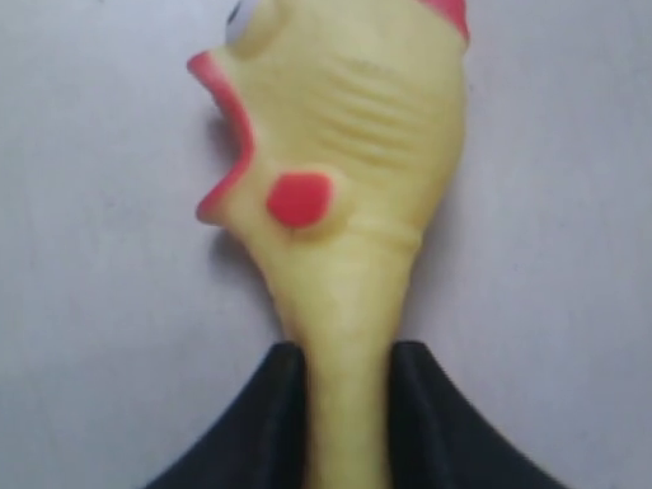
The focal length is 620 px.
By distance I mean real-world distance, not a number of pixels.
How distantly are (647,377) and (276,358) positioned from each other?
0.09m

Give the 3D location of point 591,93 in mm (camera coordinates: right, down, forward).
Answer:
(64, -37, 149)

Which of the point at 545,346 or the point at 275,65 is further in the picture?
the point at 545,346

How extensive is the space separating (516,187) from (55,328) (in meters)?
0.11

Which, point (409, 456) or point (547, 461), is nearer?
point (409, 456)

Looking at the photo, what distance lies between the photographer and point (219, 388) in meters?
0.14

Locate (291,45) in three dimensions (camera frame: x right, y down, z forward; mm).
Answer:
(-6, -35, 109)

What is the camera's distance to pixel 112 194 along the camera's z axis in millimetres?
137

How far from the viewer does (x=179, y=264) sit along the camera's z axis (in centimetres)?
13.7

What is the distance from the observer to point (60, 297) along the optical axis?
0.13 metres

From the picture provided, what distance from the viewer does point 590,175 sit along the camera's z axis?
14.7 centimetres

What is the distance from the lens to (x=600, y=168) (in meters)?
0.15

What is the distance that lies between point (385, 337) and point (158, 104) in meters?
0.07

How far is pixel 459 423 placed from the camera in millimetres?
86

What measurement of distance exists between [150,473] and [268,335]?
0.04m

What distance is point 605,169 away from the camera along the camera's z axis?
14.7cm

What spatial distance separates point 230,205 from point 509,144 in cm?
7.0

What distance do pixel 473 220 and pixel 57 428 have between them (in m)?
0.10

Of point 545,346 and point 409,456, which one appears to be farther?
point 545,346

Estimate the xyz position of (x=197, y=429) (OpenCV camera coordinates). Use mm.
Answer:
(-27, 39, 134)

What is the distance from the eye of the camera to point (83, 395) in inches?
5.23
